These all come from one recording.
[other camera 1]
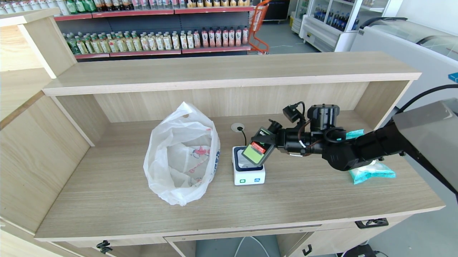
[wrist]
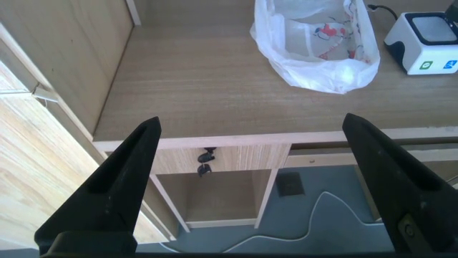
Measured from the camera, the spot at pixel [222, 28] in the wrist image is 0.536 m away.
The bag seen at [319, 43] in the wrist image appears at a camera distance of 0.490 m.
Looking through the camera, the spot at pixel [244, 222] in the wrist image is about 0.897 m away.
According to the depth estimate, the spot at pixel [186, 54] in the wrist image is 0.477 m from the camera.
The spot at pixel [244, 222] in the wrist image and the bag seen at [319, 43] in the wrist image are 0.681 m apart.
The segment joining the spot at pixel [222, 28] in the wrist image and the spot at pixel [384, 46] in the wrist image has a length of 0.357 m.
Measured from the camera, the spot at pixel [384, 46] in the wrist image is 0.499 m away.
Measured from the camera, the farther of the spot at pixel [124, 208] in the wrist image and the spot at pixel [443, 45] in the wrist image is the spot at pixel [443, 45] in the wrist image.
